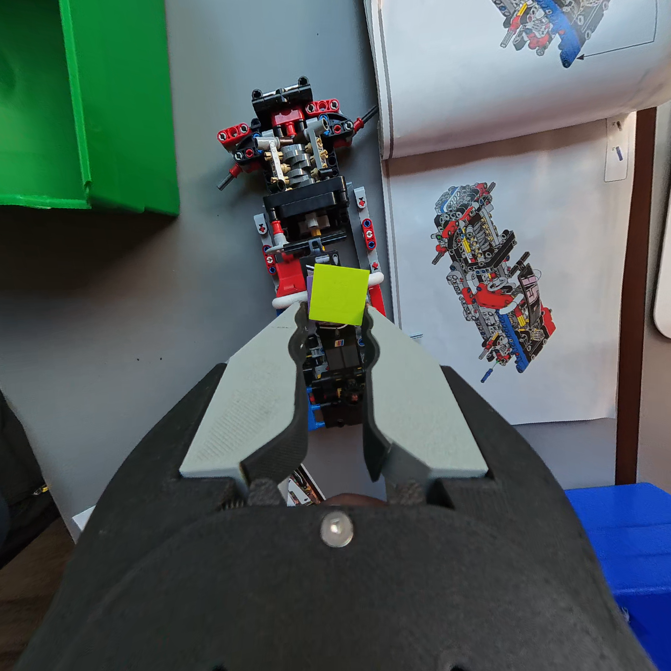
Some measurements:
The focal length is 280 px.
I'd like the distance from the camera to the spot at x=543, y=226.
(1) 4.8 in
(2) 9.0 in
2
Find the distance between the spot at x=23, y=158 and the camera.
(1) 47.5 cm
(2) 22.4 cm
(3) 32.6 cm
2
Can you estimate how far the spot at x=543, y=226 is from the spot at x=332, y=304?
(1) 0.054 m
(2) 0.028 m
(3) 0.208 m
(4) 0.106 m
3
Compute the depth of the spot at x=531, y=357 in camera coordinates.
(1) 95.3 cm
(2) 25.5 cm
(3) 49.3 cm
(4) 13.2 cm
2
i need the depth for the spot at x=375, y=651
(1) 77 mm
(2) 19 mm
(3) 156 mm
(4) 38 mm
4
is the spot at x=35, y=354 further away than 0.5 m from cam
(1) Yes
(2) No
2
